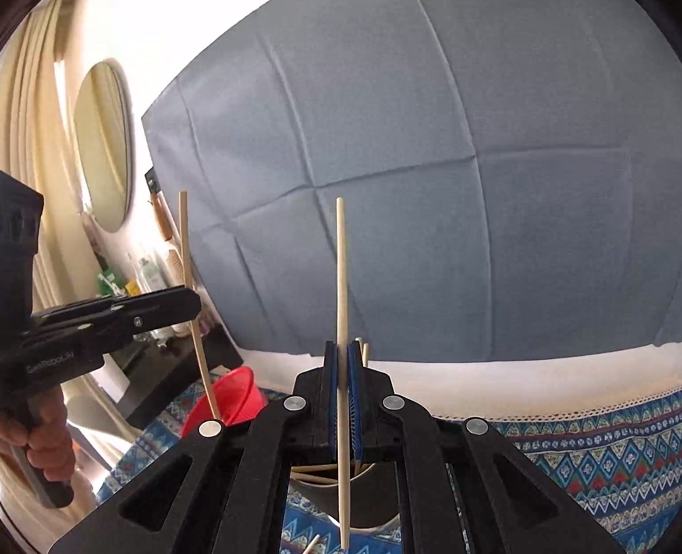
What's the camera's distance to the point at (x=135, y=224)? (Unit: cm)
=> About 60.7 centimetres.
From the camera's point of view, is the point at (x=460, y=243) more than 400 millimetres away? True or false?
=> false
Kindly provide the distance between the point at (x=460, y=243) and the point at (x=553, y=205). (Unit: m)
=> The distance is about 0.128 metres.
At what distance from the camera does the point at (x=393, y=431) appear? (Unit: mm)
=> Close to 71 millimetres.
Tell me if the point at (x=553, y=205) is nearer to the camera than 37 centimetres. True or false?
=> true
